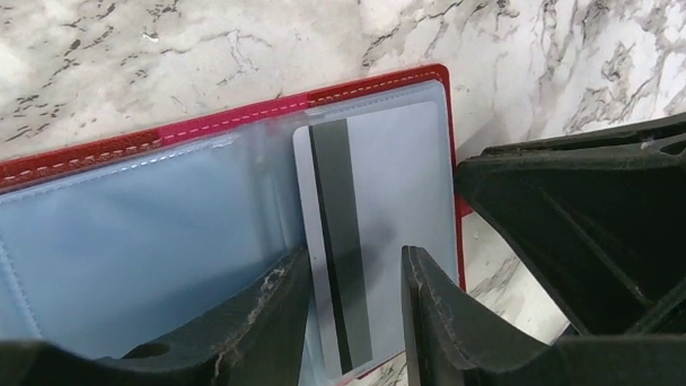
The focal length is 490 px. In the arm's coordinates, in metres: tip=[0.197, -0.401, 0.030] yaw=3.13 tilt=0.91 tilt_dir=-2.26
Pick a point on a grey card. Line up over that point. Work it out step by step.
Grey card: pixel (395, 177)
Going straight down, the gripper lands at: (344, 251)
Gap right in the picture ~ 0.021 m
Gap up in the picture ~ 0.021 m
Picture right, in the arm's axes = (cos(yaw), sin(yaw)) = (cos(3.13), sin(3.13)) = (-1.000, 0.012)
Picture up, in the arm's axes = (-sin(yaw), cos(yaw)) = (-0.012, -1.000)
Move = gap right * picture right + gap up * picture up = 0.021 * (-1.000, 0.012) + 0.021 * (-0.012, -1.000) = (-0.021, -0.021) m
Goal = tip + move = (0.197, -0.401) + (-0.021, -0.021) = (0.176, -0.422) m
Distance to move = sqrt((-0.021)**2 + (-0.021)**2) = 0.030 m
Lined up to begin with (within 0.02 m)? 0.030 >= 0.02, so no
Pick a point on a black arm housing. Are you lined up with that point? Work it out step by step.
Black arm housing: pixel (666, 213)
Going straight down, the gripper lands at: (344, 251)
Gap right in the picture ~ 0.052 m
Gap up in the picture ~ 0.019 m
Picture right, in the arm's axes = (cos(yaw), sin(yaw)) = (cos(3.13), sin(3.13)) = (-1.000, 0.012)
Picture up, in the arm's axes = (-sin(yaw), cos(yaw)) = (-0.012, -1.000)
Move = gap right * picture right + gap up * picture up = 0.052 * (-1.000, 0.012) + 0.019 * (-0.012, -1.000) = (-0.052, -0.018) m
Goal = tip + move = (0.197, -0.401) + (-0.052, -0.018) = (0.145, -0.419) m
Distance to move = sqrt((-0.052)**2 + (-0.018)**2) = 0.055 m
Lined up (within 0.02 m)? 0.055 >= 0.02, so no
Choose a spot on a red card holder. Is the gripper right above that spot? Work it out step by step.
Red card holder: pixel (67, 160)
Going straight down, the gripper lands at: (344, 251)
Gap right in the picture ~ -0.070 m
Gap up in the picture ~ 0.034 m
Picture right, in the arm's axes = (cos(yaw), sin(yaw)) = (cos(3.13), sin(3.13)) = (-1.000, 0.012)
Picture up, in the arm's axes = (-sin(yaw), cos(yaw)) = (-0.012, -1.000)
Move = gap right * picture right + gap up * picture up = -0.070 * (-1.000, 0.012) + 0.034 * (-0.012, -1.000) = (0.070, -0.035) m
Goal = tip + move = (0.197, -0.401) + (0.070, -0.035) = (0.267, -0.436) m
Distance to move = sqrt(0.070**2 + (-0.035)**2) = 0.078 m
Lined up (within 0.02 m)? 0.078 >= 0.02, so no
